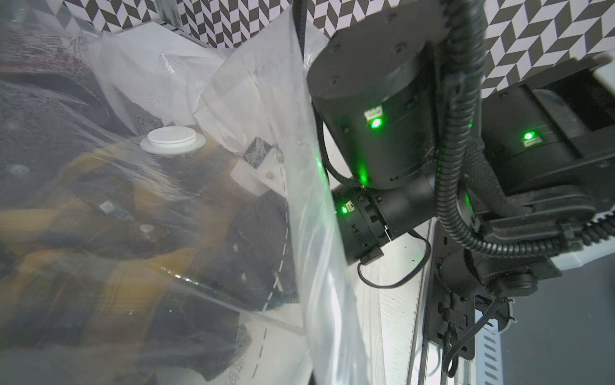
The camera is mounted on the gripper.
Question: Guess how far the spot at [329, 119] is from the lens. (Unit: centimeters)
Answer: 9.4 centimeters.

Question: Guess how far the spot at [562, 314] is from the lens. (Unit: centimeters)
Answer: 34.8 centimeters.

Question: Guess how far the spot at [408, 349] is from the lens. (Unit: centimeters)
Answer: 7.7 centimeters.

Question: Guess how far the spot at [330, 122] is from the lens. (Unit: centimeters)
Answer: 9.5 centimeters.

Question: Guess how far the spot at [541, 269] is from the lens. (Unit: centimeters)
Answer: 20.8 centimeters.

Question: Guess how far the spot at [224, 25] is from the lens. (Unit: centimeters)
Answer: 51.8 centimeters.

